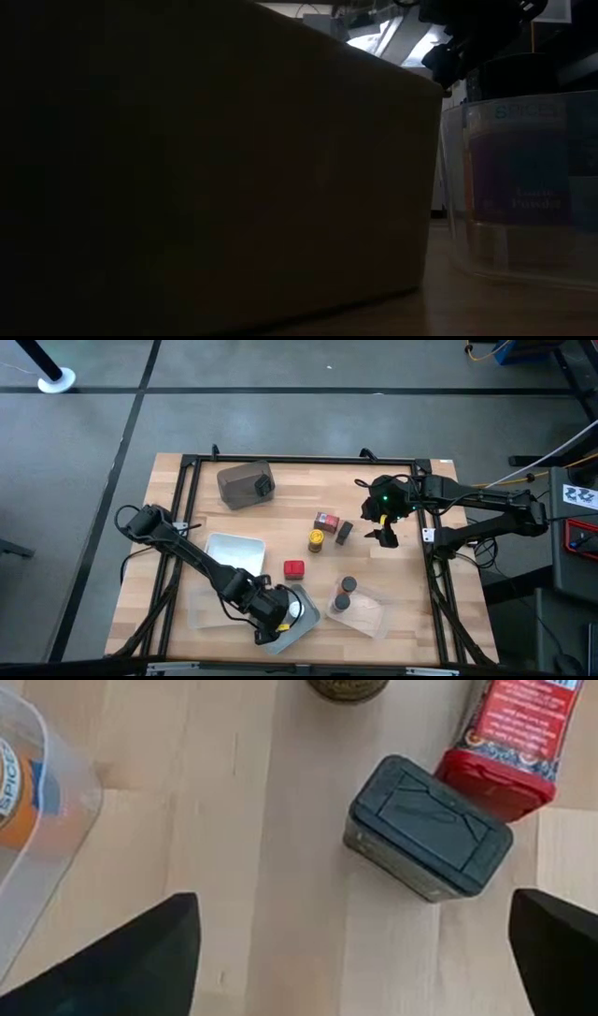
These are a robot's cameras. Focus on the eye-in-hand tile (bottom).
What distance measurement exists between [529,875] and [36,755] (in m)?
0.264

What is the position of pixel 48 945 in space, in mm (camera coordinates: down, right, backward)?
(50, -129, -298)

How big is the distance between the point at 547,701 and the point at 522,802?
43 millimetres

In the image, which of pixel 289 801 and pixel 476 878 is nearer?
pixel 476 878

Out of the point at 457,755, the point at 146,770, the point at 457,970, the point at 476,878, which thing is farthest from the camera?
the point at 146,770

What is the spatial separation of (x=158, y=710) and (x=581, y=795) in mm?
228

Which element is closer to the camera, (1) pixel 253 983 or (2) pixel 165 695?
(1) pixel 253 983

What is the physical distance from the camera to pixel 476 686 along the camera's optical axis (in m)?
0.264

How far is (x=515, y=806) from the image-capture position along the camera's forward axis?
0.827ft

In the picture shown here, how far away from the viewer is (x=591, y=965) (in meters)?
0.082

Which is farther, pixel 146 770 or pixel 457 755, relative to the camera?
pixel 146 770

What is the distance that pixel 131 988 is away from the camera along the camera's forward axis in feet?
0.243

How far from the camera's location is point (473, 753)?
233mm

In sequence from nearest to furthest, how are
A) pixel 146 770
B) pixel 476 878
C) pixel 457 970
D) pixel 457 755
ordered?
pixel 476 878
pixel 457 755
pixel 457 970
pixel 146 770

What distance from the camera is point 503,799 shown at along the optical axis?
0.248m

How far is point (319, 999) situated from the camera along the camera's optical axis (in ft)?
0.945

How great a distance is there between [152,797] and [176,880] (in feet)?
0.152

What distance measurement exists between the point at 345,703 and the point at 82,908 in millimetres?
175

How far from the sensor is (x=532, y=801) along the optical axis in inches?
9.39

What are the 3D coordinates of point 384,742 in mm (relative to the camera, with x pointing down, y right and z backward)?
(-56, 45, -303)

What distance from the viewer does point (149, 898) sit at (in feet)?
0.979

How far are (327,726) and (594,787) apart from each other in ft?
0.465

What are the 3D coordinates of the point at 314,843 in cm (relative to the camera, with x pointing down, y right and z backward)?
(-0.3, 0.8, -29.8)
